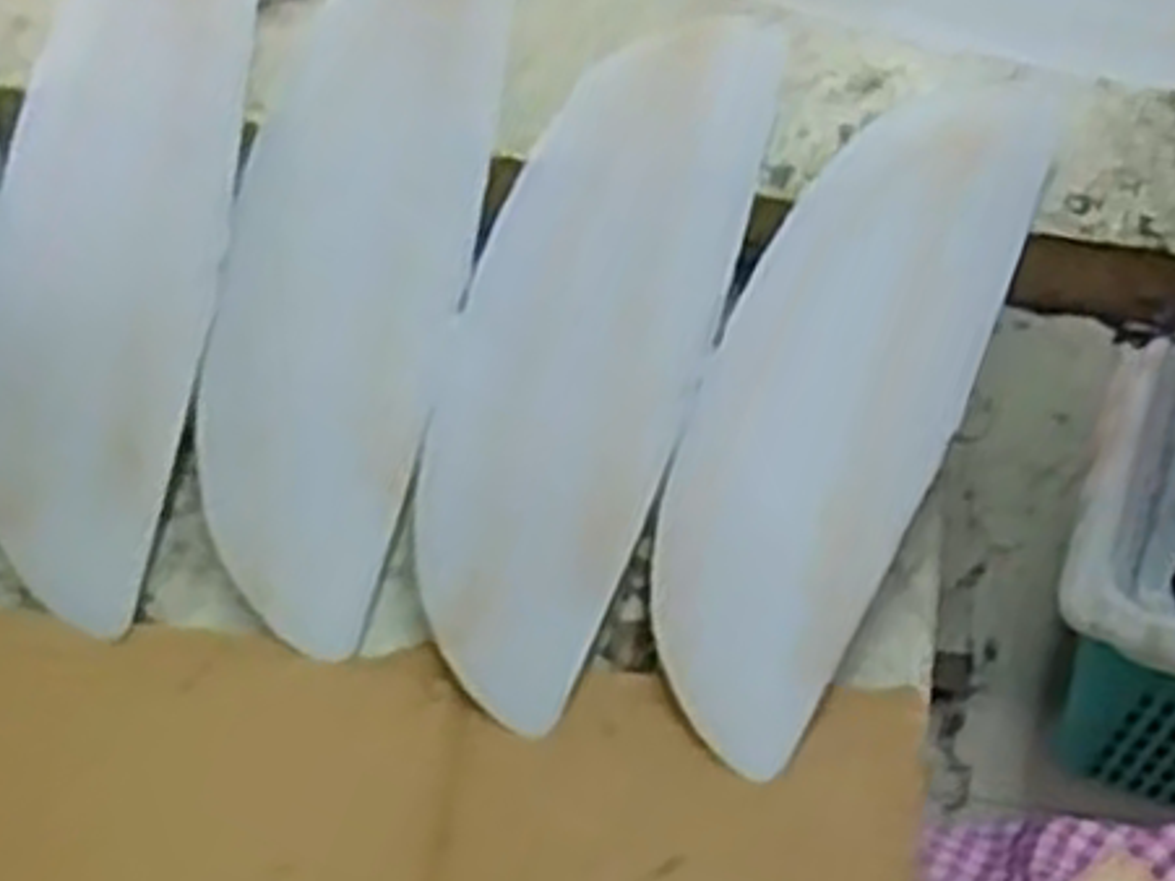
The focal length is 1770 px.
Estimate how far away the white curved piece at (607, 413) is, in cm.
52.3
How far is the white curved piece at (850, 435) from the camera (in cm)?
51.4
